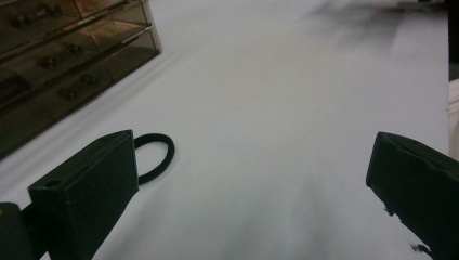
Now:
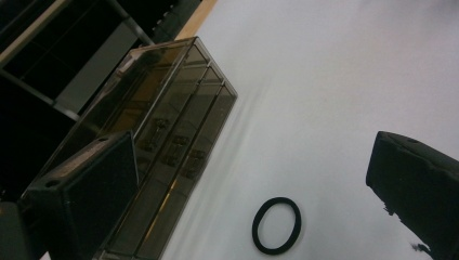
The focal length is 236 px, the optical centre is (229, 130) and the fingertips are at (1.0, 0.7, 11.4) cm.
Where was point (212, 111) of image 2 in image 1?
[128, 52]
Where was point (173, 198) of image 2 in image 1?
[31, 111]
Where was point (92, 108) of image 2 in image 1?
out of view
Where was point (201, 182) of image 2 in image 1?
[81, 112]
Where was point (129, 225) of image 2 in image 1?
out of view
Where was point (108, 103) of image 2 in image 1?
out of view
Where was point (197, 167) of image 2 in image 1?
[83, 92]
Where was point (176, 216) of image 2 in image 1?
[28, 136]
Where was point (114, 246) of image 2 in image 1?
out of view
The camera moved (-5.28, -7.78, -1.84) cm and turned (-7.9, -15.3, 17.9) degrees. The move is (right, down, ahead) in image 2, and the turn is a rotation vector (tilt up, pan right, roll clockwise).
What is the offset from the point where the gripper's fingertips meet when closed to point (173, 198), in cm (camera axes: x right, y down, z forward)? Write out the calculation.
Match in image 1: (31, 111)
Lens distortion: small
With the camera's turn undone = (31, 111) rotated by (7.9, 15.3, -17.9) degrees = (118, 128)
Shift in y = 128 − 198 = -70 px
Pixels from centre = 128 − 130 = -2 px
Depth = (focal length × move down − pixels from centre × move ahead) / shift = (236 × (-7.78) − (-2) × (-1.84)) / (-70) = (-1836.08 − 3.68) / (-70) = -1839.76 / (-70) = 26.3 cm
Right of the camera = (x − centre x) × depth / focal length = (173 − 229) × 26.3 / 236 = -6.2 cm
Down from the camera = (y − centre y) × depth / focal length = (198 − 130) × 26.3 / 236 = 7.6 cm
From the fingertips = (right, down, depth) − fingertips = (-6.2, 7.6, 26.3) − (1.0, 0.7, 11.4) = (-7.2, 6.9, 14.9) cm
Between the fingers? no
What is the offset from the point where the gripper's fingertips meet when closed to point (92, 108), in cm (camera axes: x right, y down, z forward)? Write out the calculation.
Match in image 1: out of view, so can't triangulate
Depth by eye ≈ 29.9 cm
Right of the camera = (x − centre x) × depth / focal length = (92 − 229) × 29.9 / 236 = -17.4 cm
Down from the camera = (y − centre y) × depth / focal length = (108 − 130) × 29.9 / 236 = -2.8 cm
From the fingertips = (right, down, depth) − fingertips = (-17.4, -2.8, 29.9) − (1.0, 0.7, 11.4) = (-18.4, -3.5, 18.5) cm
Between the fingers? no
